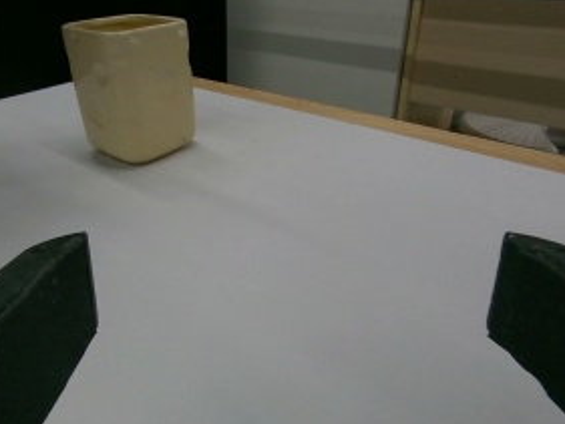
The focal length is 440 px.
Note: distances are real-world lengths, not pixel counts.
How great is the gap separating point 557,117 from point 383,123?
1020mm

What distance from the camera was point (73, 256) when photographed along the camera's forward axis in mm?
79

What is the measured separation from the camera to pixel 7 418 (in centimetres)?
5.8

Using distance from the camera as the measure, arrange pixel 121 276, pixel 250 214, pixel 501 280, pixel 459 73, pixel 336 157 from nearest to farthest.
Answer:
1. pixel 501 280
2. pixel 121 276
3. pixel 250 214
4. pixel 336 157
5. pixel 459 73

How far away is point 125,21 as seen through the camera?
389mm

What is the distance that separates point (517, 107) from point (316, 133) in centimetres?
113.1

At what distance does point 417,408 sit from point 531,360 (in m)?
0.107

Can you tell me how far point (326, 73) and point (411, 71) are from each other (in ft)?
0.988

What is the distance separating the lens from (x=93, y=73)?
34.1 cm

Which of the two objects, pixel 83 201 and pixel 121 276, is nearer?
pixel 121 276

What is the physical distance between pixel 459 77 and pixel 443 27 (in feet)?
0.516

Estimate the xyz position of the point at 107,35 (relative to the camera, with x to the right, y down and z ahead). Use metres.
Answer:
(-0.129, -0.130, 0.315)

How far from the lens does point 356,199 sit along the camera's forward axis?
1.076 feet

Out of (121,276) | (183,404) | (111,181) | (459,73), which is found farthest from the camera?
(459,73)

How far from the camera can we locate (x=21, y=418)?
61 millimetres

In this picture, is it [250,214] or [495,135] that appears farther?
[495,135]

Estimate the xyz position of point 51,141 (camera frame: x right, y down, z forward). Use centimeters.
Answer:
(-23.3, -7.1, 42.5)

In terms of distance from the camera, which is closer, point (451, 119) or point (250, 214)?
point (250, 214)

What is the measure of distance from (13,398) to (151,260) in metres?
0.206

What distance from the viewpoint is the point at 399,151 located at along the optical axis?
406mm

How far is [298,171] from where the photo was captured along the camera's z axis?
36.9 centimetres

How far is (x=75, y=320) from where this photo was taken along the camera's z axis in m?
0.078

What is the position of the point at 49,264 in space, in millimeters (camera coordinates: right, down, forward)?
(-40, 9, 72)
